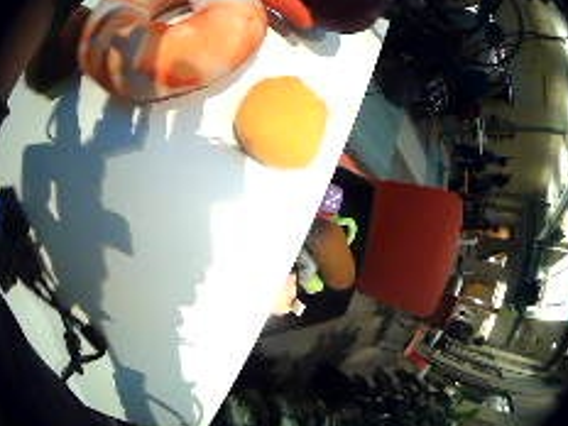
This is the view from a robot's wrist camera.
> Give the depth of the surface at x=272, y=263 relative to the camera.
About 156 millimeters.
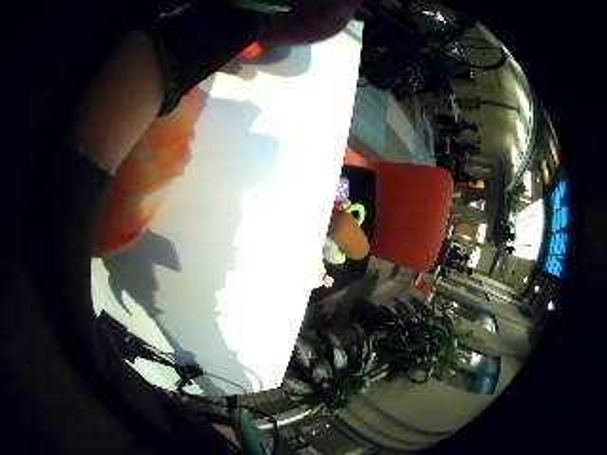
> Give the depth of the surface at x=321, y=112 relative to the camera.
About 105 millimeters.
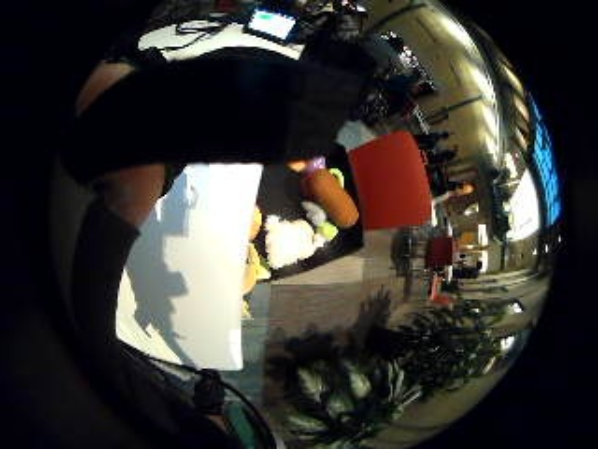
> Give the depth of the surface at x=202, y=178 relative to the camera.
About 116 millimeters.
